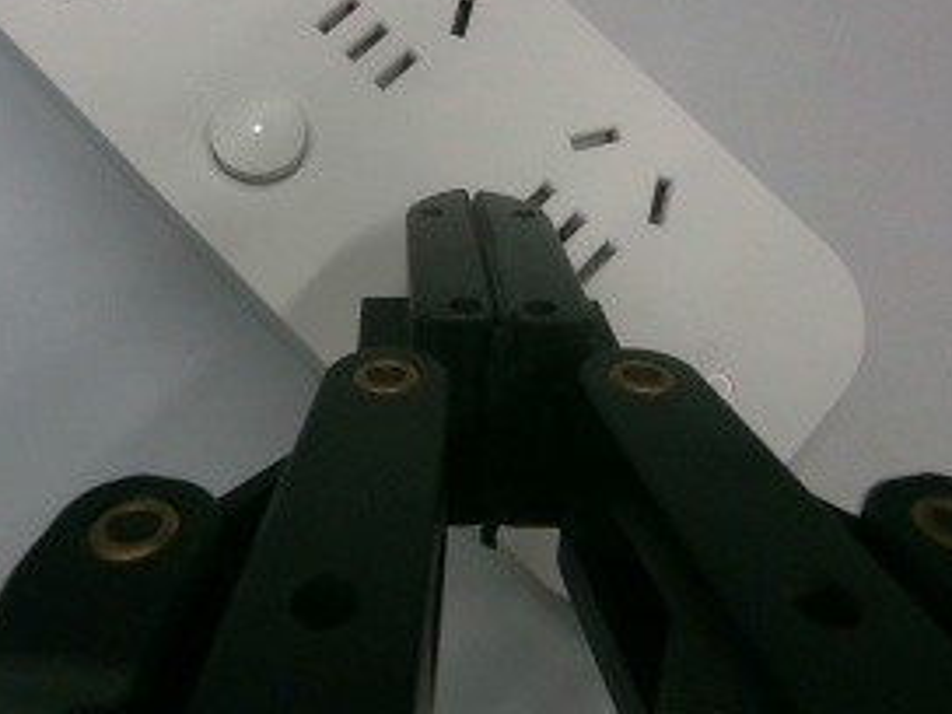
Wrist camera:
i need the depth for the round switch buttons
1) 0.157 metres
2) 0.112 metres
2)
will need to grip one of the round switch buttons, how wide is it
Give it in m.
0.014 metres.
